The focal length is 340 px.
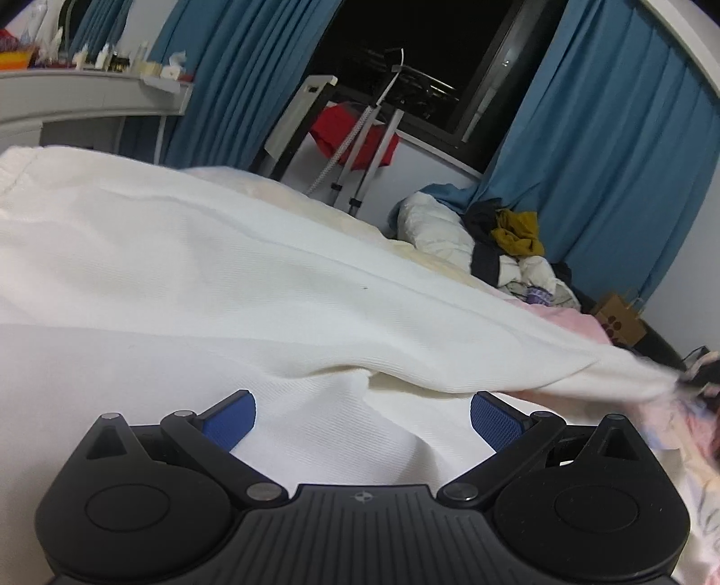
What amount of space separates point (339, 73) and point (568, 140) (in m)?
1.22

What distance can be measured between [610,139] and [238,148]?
194.5 centimetres

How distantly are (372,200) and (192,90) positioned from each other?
110.6cm

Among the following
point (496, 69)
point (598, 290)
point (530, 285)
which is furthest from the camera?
point (598, 290)

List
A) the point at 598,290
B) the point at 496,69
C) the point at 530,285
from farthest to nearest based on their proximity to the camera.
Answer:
the point at 598,290, the point at 496,69, the point at 530,285

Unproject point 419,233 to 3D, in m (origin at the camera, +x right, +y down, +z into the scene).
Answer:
(0.178, -0.273, 1.098)

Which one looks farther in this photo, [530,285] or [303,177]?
[303,177]

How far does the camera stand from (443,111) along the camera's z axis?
1.49m

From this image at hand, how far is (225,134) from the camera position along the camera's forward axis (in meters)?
1.35

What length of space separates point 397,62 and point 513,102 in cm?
80.8

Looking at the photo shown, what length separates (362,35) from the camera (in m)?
1.28

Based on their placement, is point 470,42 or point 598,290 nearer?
point 470,42

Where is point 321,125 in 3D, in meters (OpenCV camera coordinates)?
(-0.184, -0.775, 1.211)

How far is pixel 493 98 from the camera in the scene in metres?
1.42

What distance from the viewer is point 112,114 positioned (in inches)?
30.87

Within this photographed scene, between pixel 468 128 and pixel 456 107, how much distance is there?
0.13 m

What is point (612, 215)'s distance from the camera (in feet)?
4.80

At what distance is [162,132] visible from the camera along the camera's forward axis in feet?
3.93

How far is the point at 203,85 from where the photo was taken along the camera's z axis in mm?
1221

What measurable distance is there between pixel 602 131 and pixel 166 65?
229.9 cm

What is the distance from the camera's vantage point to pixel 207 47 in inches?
44.39

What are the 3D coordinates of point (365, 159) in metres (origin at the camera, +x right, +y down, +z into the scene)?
(-0.005, -0.683, 1.366)

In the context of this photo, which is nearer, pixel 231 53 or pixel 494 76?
pixel 231 53
